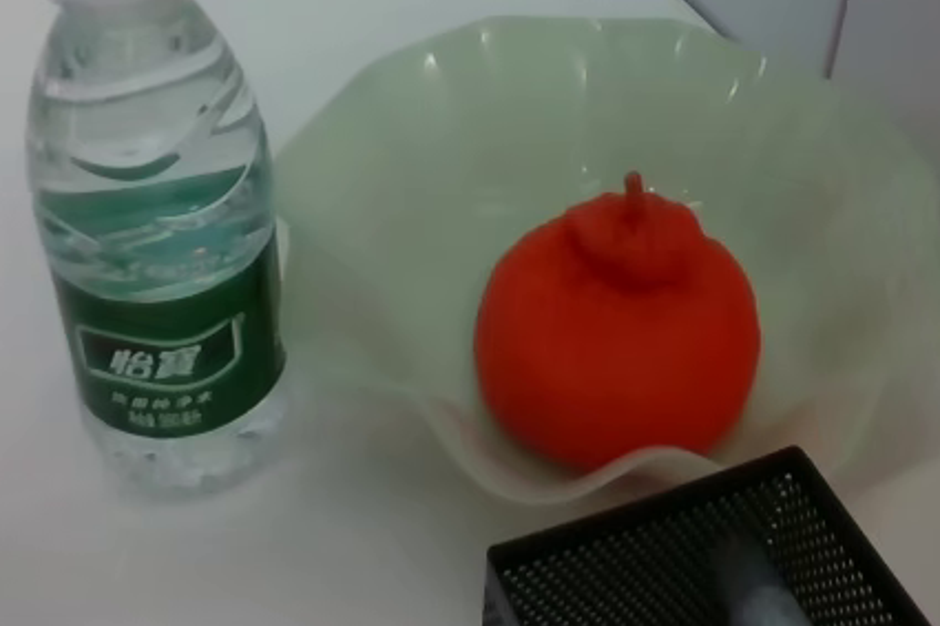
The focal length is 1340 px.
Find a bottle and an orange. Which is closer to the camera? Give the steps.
Bottle: pixel (155, 197), depth ≈ 32.7 cm
Orange: pixel (622, 328), depth ≈ 38.6 cm
Comparison: 32.7 < 38.6
Closer to the camera: bottle
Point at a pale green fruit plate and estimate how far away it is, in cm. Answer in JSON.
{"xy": [817, 160], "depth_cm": 47.1}
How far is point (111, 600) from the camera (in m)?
0.36
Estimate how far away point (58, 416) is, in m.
0.41
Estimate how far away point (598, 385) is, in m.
0.38
